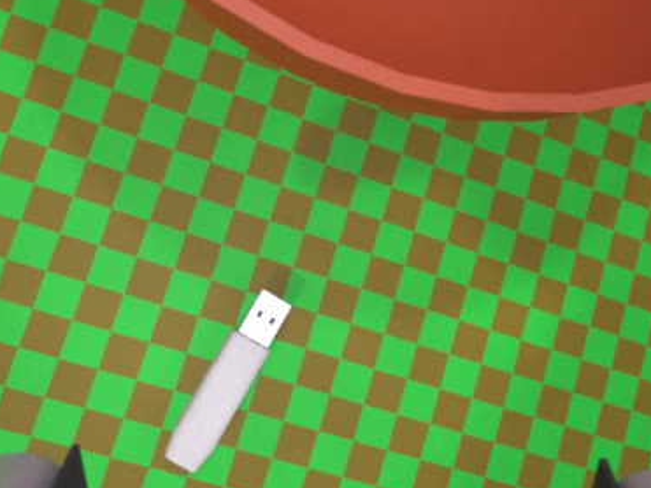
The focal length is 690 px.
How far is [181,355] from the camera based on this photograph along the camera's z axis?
175 mm

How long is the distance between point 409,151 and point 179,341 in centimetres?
7.9

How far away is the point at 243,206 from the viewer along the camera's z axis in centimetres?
17.9

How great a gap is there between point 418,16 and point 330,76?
82 mm

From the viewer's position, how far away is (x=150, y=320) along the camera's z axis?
0.17 meters

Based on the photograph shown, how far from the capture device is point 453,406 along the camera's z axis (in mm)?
188

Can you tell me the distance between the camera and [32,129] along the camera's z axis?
17.0 cm

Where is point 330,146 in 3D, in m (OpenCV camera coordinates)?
(0.001, -0.026, 0.185)

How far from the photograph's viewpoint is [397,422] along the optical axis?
0.605ft

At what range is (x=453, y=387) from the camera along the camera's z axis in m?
0.19

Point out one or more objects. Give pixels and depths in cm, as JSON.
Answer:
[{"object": "plug", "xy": [225, 383], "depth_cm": 16.5}]

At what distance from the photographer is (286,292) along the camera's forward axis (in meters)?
0.18

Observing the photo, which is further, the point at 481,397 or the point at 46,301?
the point at 481,397

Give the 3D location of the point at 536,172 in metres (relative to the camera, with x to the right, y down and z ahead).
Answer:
(0.060, -0.020, 0.196)

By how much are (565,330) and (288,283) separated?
0.264 ft

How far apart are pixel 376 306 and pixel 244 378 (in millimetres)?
41
